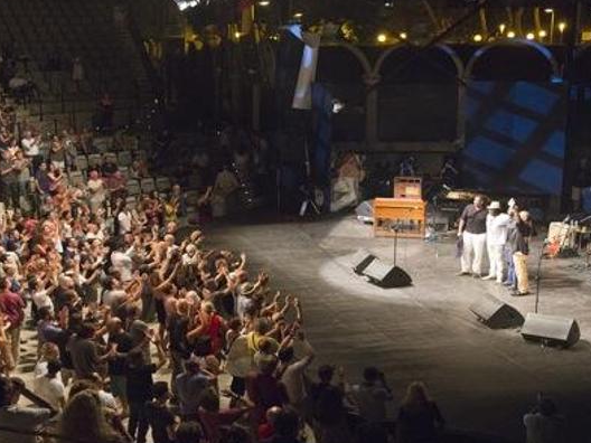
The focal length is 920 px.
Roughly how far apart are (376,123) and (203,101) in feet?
23.0

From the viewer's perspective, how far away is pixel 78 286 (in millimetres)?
12145

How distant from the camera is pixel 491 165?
23272mm

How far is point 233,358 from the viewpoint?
9.37m

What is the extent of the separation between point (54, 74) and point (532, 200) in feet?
40.9

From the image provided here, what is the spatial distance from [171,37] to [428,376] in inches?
779

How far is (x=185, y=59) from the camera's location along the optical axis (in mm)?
28583

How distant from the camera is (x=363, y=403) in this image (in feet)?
28.3

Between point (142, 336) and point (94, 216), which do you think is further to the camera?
point (94, 216)

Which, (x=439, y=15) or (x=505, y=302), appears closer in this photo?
(x=505, y=302)

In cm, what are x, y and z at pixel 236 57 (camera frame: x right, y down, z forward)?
(-174, -485, 2720)

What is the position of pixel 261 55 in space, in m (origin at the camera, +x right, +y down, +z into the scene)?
(-0.95, -4.58, 25.42)

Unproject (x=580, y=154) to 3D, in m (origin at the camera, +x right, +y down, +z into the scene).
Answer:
(6.80, -1.59, 22.38)

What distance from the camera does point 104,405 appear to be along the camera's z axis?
7.68m

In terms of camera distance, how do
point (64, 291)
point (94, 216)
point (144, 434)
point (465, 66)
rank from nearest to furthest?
point (144, 434) → point (64, 291) → point (94, 216) → point (465, 66)

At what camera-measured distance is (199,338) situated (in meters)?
9.49

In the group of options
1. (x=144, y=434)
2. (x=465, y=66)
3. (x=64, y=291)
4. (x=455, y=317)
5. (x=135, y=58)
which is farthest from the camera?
(x=135, y=58)

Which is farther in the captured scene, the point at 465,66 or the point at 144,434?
the point at 465,66

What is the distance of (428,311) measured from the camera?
14177mm

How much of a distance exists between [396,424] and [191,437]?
105 inches

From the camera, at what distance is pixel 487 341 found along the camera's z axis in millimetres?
12773

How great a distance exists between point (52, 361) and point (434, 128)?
17.3 m

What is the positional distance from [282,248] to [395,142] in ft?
21.5
